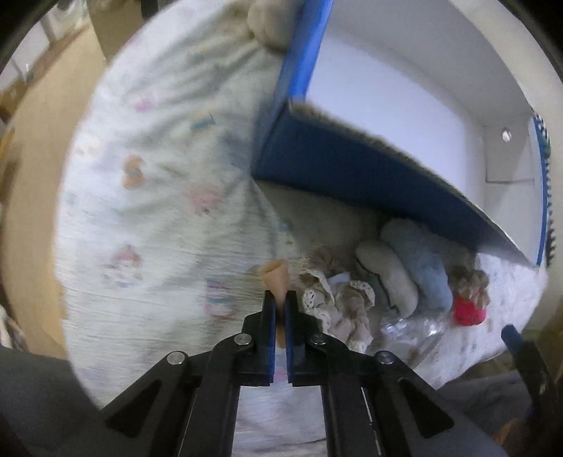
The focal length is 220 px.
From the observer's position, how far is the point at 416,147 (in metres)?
0.173

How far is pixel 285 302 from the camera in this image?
108mm

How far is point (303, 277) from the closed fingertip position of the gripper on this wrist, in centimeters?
1.9

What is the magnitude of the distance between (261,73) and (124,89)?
5.27 inches

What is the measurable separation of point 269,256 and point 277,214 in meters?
0.028

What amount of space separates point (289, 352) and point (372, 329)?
0.104m

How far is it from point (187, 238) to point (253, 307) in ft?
0.197

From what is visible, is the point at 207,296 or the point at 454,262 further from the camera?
the point at 454,262

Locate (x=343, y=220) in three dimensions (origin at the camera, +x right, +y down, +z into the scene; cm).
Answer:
(4.8, -1.4, 15.6)

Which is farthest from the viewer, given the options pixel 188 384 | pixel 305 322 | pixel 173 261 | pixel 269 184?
pixel 269 184

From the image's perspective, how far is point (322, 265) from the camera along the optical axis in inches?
5.76

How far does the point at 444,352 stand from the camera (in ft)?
0.549

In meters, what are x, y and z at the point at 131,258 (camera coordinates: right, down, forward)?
(-0.096, 0.012, 0.117)

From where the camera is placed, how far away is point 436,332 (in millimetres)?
163

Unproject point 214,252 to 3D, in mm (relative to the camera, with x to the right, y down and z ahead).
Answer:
(-40, 9, 130)

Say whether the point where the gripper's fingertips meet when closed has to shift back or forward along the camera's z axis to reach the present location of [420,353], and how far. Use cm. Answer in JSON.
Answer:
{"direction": "forward", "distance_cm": 2.4}

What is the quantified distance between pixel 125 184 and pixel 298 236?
0.129 metres

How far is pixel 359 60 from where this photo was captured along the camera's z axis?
0.506 ft

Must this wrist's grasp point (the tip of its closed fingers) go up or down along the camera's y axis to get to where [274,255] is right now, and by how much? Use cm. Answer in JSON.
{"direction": "up", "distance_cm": 2.4}

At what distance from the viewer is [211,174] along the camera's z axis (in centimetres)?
13.5

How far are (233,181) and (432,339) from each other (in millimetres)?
232

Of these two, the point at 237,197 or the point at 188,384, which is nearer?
the point at 188,384

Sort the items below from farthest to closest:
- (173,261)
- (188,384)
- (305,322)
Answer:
(173,261), (305,322), (188,384)

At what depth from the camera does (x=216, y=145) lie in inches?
5.41

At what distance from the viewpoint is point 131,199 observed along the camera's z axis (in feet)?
0.396

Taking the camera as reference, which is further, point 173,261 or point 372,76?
point 372,76

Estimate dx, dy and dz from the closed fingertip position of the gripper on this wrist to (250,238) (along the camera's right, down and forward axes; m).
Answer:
(-0.018, -0.035, 0.006)
